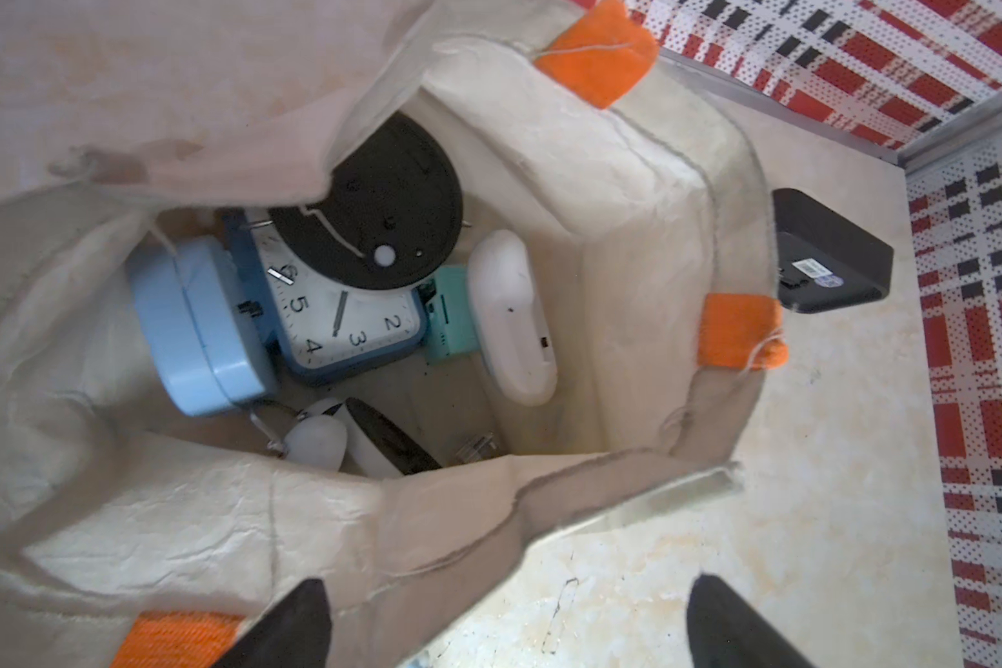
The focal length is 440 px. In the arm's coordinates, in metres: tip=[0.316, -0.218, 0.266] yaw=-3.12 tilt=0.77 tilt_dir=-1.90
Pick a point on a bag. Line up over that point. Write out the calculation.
Bag: at (620, 195)
Going straight down, the gripper lands at: (450, 552)
Offset right in the image ≈ 0.095 m
Offset up in the image ≈ 0.165 m
Image right, in the arm's axes = (cos(yaw), sin(yaw)) = (cos(-3.12), sin(-3.12)) = (-1.000, -0.022)
Image up, in the arm's axes = (-sin(yaw), cos(yaw)) = (0.022, -1.000)
Move = offset right × image right + offset up × image up = 0.095 × (-1.000, -0.022) + 0.165 × (0.022, -1.000) = (-0.091, -0.167) m
New position = tip + move = (0.316, -0.218) + (-0.091, -0.167) = (0.225, -0.385) m
Length of the move = √((-0.091)² + (-0.167)²) = 0.190 m
Already lined up (within 0.02 m)? 0.190 ≥ 0.02, so no
